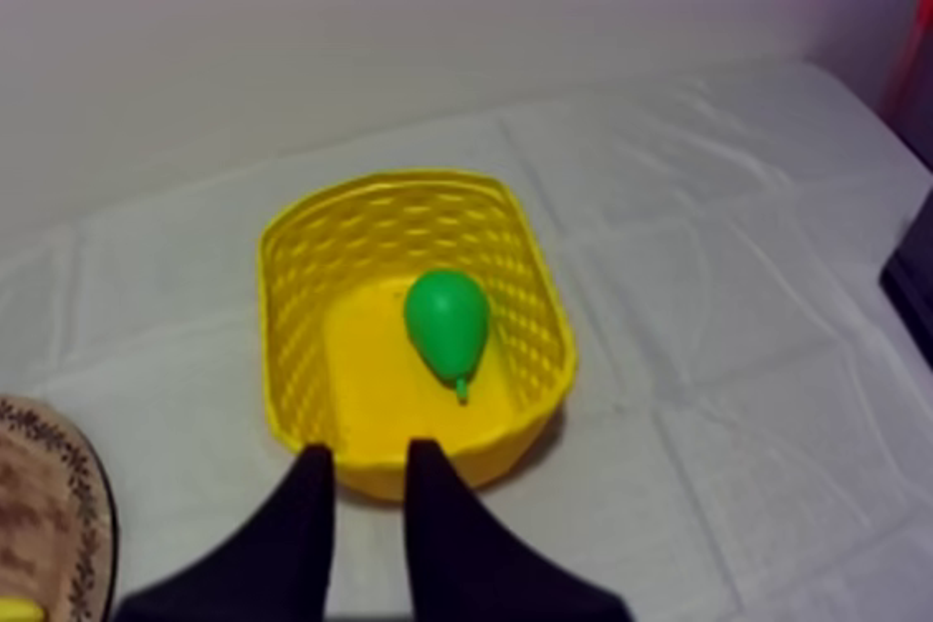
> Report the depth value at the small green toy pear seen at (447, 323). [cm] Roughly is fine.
Roughly 44 cm from the viewpoint.
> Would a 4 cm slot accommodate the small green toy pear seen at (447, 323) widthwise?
no
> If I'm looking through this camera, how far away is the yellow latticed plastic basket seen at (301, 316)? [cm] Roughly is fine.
Somewhere near 46 cm.
